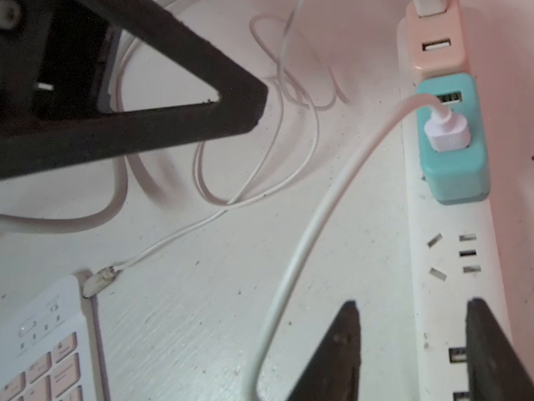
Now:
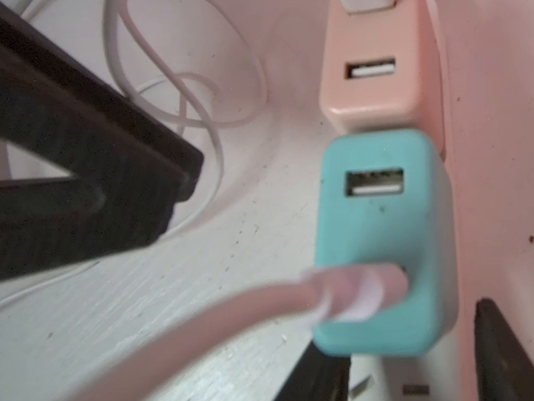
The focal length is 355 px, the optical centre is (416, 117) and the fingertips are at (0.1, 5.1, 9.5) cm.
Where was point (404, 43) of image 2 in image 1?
[454, 30]
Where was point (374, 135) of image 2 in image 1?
[442, 77]
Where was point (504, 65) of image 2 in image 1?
[504, 52]
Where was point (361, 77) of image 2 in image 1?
[431, 50]
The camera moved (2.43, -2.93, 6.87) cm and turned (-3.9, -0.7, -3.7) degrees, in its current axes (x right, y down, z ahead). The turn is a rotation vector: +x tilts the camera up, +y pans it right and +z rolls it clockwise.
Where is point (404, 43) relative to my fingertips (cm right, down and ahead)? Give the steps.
In image 1: (454, 30)
Lens distortion: small
Corrected for the turn = (454, 30) rotated by (3.9, 0.7, 3.7) degrees = (466, 7)
Parallax in x = 466 - 404 = 62 px
Pixels from centre = 466 - 416 = 50 px
Depth = (focal length * move right - pixels from centre * move ahead) / parallax = (355 * 2.43 - 50 * 6.87) / 62 = (862.65 - 343.5) / 62 = 519.15 / 62 = 8.4 cm
Right of the camera = (x - centre x) * depth / focal length = (404 - 416) * 8.4 / 355 = -0.3 cm
Down from the camera = (y - centre y) * depth / focal length = (43 - 117) * 8.4 / 355 = -1.8 cm
Offset = (right, down, depth) - fingertips = (-0.3, -1.8, 8.4) - (0.1, 5.1, 9.5) = (-0.4, -6.9, -1.1) cm
Would the fingertips close on that exact spot? no
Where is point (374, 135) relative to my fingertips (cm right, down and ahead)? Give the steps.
In image 1: (442, 77)
Lens distortion: small, but non-square pixels can throw off triangulation
Estimated depth: about 8.6 cm
Right of the camera = (x - centre x) * depth / focal length = (374 - 416) * 8.6 / 355 = -1.0 cm
Down from the camera = (y - centre y) * depth / focal length = (135 - 117) * 8.6 / 355 = 0.4 cm
Offset = (right, down, depth) - fingertips = (-1.0, 0.4, 8.6) - (0.1, 5.1, 9.5) = (-1.1, -4.7, -0.9) cm
Would the fingertips close on that exact spot? no
